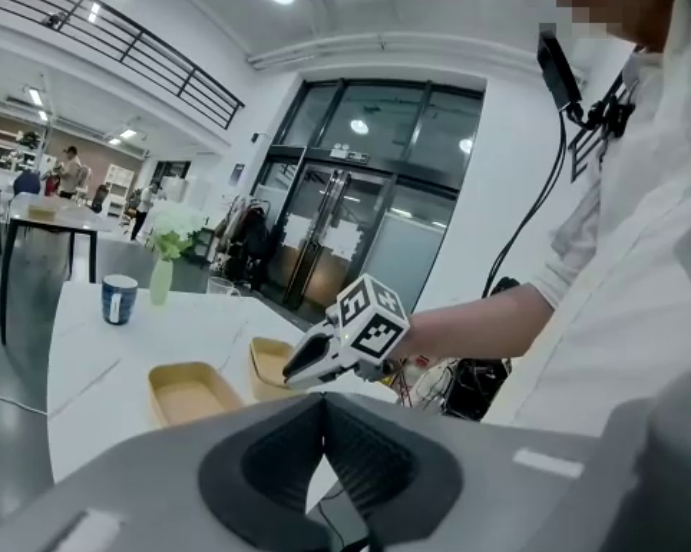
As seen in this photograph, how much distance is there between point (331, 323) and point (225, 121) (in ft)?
18.524

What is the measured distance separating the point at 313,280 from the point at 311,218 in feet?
3.471

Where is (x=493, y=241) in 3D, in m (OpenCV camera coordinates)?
(1.813, -0.434, 2.398)

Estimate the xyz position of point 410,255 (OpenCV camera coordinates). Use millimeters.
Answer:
(938, -293, 3073)

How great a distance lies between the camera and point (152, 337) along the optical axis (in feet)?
1.100

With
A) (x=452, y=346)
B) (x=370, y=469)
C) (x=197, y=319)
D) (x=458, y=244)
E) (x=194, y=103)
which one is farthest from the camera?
(x=194, y=103)

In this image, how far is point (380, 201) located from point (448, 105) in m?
2.161

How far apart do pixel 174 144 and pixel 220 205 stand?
6.770 ft

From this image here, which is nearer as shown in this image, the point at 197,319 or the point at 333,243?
the point at 197,319

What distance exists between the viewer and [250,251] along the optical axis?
3475mm

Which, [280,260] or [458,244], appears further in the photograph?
[280,260]

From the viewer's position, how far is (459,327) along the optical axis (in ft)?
0.912

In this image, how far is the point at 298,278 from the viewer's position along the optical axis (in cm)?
354.5

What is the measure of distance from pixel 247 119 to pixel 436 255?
475.5cm

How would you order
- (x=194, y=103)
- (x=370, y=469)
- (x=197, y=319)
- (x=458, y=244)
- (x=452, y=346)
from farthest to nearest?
(x=194, y=103)
(x=458, y=244)
(x=197, y=319)
(x=452, y=346)
(x=370, y=469)

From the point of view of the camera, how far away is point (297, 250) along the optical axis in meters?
3.587

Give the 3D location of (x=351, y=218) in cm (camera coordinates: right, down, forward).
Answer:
(10.8, -91.7, 341.3)

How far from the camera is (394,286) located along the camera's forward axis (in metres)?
3.089

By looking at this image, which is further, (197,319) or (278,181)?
(278,181)

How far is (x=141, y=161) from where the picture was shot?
12.268 ft

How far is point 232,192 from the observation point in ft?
12.487

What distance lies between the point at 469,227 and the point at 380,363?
281.2 cm

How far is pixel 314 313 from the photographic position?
11.168ft
